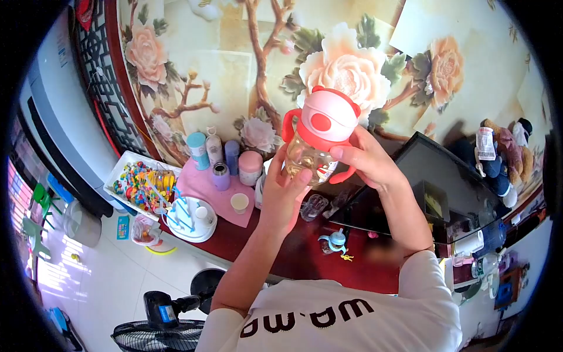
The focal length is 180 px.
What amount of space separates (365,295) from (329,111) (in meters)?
0.27

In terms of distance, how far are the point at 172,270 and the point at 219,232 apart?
764 millimetres

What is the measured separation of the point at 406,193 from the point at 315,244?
58.8 cm

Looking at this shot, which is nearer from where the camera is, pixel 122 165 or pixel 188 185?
pixel 188 185

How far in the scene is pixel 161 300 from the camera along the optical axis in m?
0.36

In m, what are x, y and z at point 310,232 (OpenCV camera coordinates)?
(0.118, 0.260, 0.784)

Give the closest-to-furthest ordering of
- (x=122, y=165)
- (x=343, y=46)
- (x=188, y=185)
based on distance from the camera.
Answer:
(x=343, y=46) → (x=188, y=185) → (x=122, y=165)

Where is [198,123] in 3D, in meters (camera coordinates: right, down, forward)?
(-0.378, -0.230, 0.710)

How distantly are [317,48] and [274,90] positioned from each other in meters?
0.20

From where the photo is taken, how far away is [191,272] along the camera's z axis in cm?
102.6

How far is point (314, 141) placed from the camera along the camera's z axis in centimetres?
20.4

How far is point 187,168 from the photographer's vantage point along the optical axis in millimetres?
793

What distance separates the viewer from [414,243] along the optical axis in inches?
9.51

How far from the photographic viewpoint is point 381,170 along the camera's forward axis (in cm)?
20.2

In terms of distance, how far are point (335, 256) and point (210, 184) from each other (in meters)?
0.66

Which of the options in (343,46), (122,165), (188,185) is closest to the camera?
(343,46)

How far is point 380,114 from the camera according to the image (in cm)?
49.9

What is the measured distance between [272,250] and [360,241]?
670 millimetres

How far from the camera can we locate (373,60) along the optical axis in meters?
0.37

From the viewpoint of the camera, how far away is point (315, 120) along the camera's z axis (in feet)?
0.60

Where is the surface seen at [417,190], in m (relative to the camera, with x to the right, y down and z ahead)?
(0.820, 0.090, 0.883)
